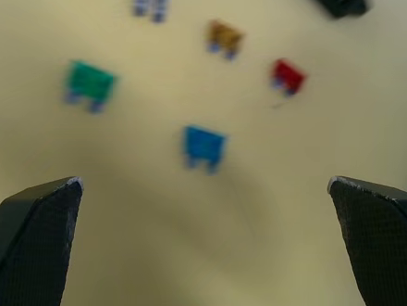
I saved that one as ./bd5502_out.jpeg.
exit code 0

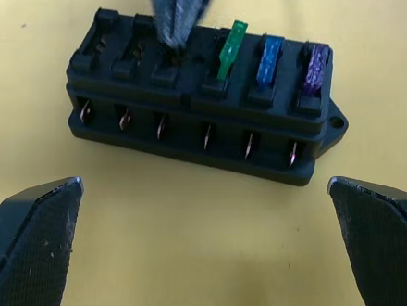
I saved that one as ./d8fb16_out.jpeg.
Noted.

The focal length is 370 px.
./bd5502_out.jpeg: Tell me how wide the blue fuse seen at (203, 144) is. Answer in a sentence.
For the blue fuse seen at (203, 144), the width is 0.019 m.

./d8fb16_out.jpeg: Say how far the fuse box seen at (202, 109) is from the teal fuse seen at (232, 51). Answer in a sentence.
Between the fuse box seen at (202, 109) and the teal fuse seen at (232, 51), the distance is 0.023 m.

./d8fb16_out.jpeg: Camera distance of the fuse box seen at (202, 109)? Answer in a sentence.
Measured from the camera, the fuse box seen at (202, 109) is 0.129 m away.

